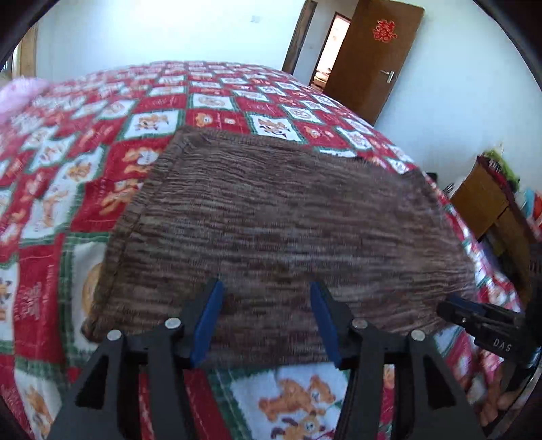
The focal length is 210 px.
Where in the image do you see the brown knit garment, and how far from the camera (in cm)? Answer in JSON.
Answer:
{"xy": [271, 217], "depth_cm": 16.6}

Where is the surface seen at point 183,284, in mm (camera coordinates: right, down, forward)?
(-48, 32, 114)

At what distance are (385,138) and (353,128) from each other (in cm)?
15.0

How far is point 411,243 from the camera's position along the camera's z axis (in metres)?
0.192

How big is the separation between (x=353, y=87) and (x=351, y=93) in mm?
94

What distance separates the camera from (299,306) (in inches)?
4.93

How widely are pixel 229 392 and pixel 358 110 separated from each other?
2.531 m

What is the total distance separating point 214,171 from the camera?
0.563 ft

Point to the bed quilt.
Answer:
[51, 203]

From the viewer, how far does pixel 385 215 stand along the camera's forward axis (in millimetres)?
206

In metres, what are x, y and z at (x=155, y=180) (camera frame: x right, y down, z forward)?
(-0.091, -0.041, 0.151)

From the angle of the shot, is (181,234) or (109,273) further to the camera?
(181,234)

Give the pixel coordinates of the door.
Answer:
(373,58)

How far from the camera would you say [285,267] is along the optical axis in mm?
141

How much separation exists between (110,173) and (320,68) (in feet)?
14.661

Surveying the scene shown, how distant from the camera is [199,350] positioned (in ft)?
0.226

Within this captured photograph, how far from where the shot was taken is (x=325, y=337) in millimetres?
81

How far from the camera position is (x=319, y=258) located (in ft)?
0.503

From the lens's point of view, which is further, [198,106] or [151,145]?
[198,106]

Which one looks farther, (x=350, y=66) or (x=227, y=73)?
(x=350, y=66)
